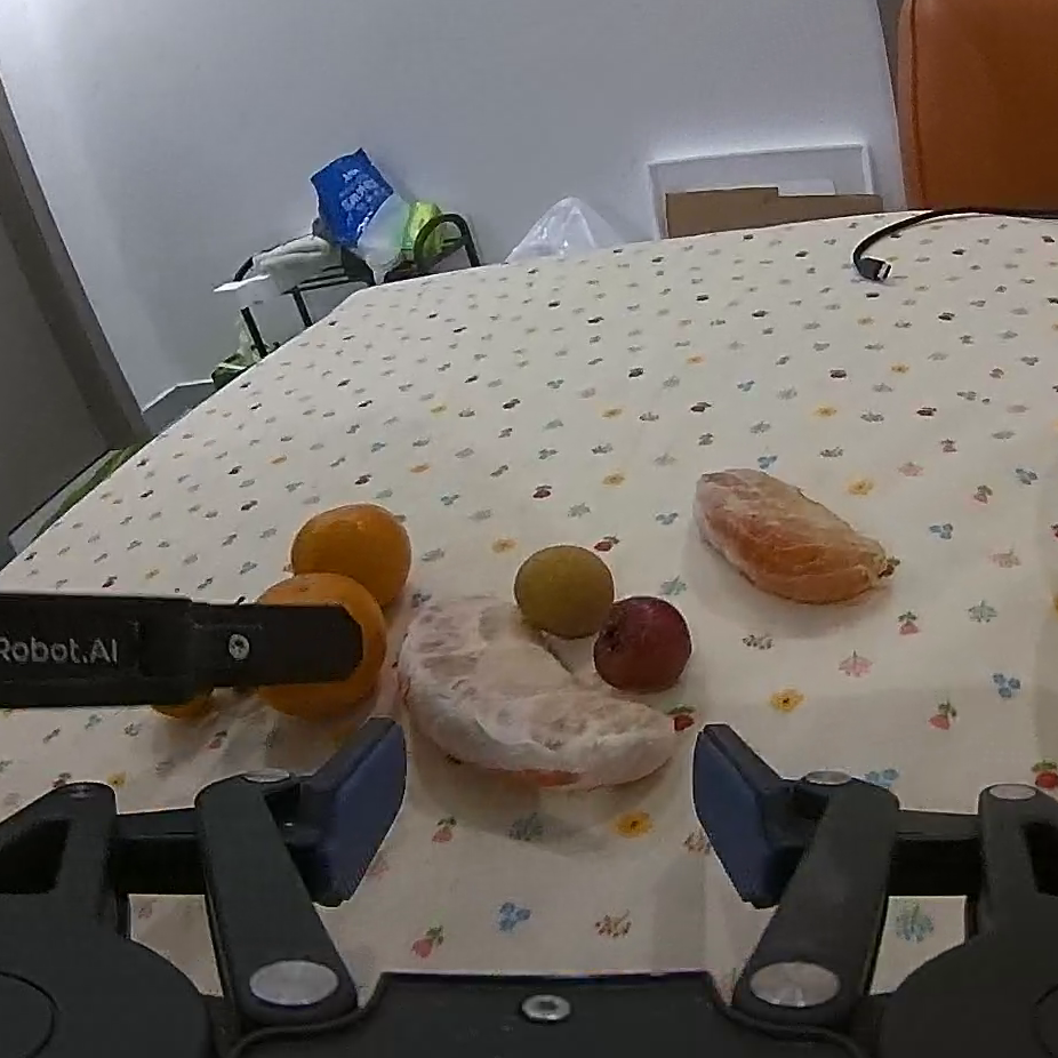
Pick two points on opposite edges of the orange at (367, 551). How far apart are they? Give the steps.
Real size ≈ 3.6 cm
Edge pixels: (302, 526), (409, 567)
Size in the image = √((409 - 302)² + (567 - 526)²) = 115 px
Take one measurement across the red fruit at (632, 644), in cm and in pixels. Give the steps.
Real size ≈ 2.3 cm
Edge pixels: (594, 644), (690, 644)
Size in the image = 690 - 594 = 96 px
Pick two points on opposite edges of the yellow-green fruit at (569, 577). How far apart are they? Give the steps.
Real size ≈ 2.4 cm
Edge pixels: (543, 630), (584, 548)
Size in the image = √((584 - 543)² + (630 - 548)²) = 92 px
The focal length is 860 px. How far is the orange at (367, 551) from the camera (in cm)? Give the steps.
Depth = focal length · real size / size in the image = 860 · 3.6 / 115 = 26.9 cm
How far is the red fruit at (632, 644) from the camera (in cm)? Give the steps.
Depth = focal length · real size / size in the image = 860 · 2.3 / 96 = 20.6 cm
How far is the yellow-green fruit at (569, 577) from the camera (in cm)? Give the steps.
Depth = focal length · real size / size in the image = 860 · 2.4 / 92 = 22.4 cm
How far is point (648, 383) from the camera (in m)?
0.342
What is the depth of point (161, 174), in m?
2.113
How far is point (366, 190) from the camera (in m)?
1.776
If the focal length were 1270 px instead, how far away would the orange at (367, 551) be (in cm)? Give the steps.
Depth = focal length · real size / size in the image = 1270 · 3.6 / 115 = 39.8 cm
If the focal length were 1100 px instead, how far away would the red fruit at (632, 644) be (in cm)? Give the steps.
Depth = focal length · real size / size in the image = 1100 · 2.3 / 96 = 26.4 cm
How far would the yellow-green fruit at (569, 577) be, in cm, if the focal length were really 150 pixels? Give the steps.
Depth = focal length · real size / size in the image = 150 · 2.4 / 92 = 3.9 cm
